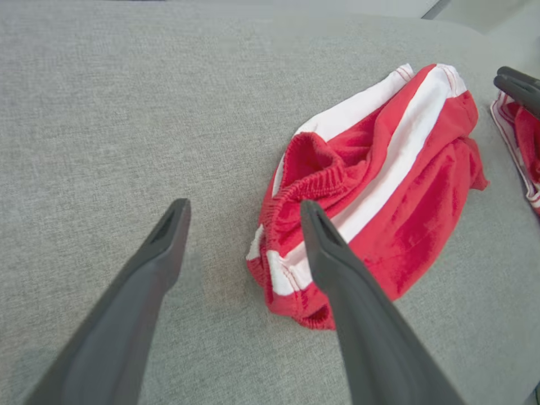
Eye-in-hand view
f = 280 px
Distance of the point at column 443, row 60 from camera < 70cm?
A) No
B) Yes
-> B
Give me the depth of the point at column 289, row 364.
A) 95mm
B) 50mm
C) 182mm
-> C
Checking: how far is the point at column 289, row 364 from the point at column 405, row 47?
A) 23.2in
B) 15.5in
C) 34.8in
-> B
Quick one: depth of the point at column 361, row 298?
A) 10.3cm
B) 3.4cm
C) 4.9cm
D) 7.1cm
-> D
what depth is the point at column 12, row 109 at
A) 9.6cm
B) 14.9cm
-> B
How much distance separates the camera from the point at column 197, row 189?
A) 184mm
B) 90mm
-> A
